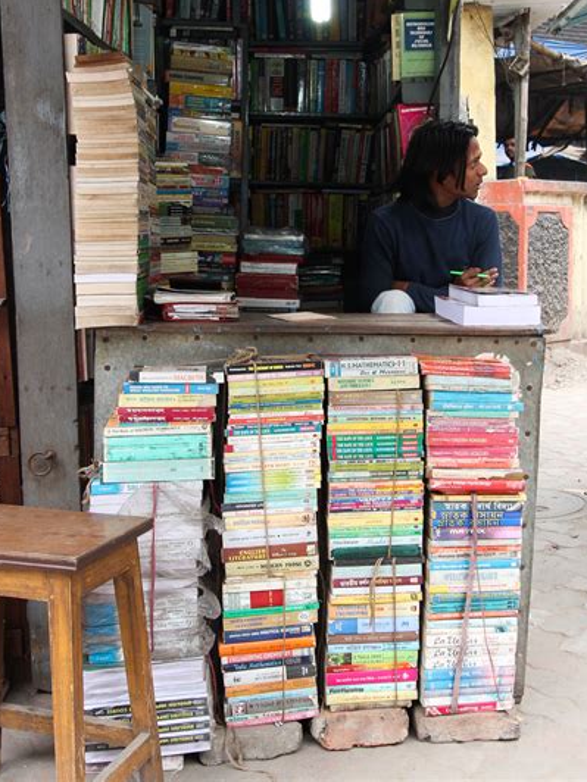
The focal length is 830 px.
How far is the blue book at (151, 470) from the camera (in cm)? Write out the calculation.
Endpoints: (102, 473), (213, 469)
Actual span ~ 28.8 cm
Span in pixels = sqrt((213 - 102)**2 + (473 - 469)**2) = 111 px
Depth = focal length * actual span / span in pixels = 830 * 28.8 / 111 = 215.4 cm
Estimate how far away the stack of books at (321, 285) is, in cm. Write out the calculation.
Endpoints: (323, 253), (324, 310)
Actual span ~ 34.3 cm
Span in pixels = sqrt((324 - 323)**2 + (310 - 253)**2) = 57 px
Depth = focal length * actual span / span in pixels = 830 * 34.3 / 57 = 499.5 cm
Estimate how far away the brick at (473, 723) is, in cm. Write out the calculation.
Endpoints: (412, 724), (520, 728)
Actual span ~ 29.3 cm
Span in pixels = sqrt((520 - 412)**2 + (728 - 724)**2) = 108 px
Depth = focal length * actual span / span in pixels = 830 * 29.3 / 108 = 225.2 cm
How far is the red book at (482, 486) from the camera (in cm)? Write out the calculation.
Endpoints: (429, 488), (525, 487)
Actual span ~ 25.8 cm
Span in pixels = sqrt((525 - 429)**2 + (488 - 487)**2) = 96 px
Depth = focal length * actual span / span in pixels = 830 * 25.8 / 96 = 223.1 cm
